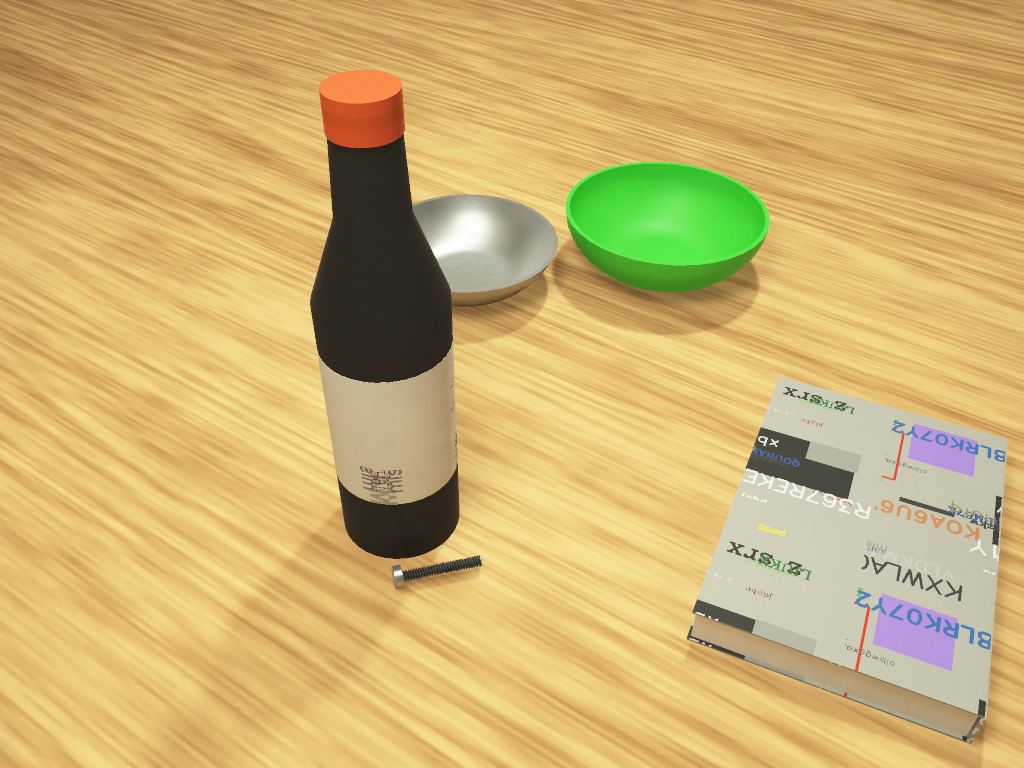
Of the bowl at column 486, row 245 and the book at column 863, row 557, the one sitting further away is the bowl.
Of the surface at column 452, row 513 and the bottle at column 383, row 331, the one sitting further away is the surface at column 452, row 513.
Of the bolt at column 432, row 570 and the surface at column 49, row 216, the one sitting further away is the surface at column 49, row 216.
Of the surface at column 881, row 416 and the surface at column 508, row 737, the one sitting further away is the surface at column 881, row 416.
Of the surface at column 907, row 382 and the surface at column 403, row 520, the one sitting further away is the surface at column 907, row 382.
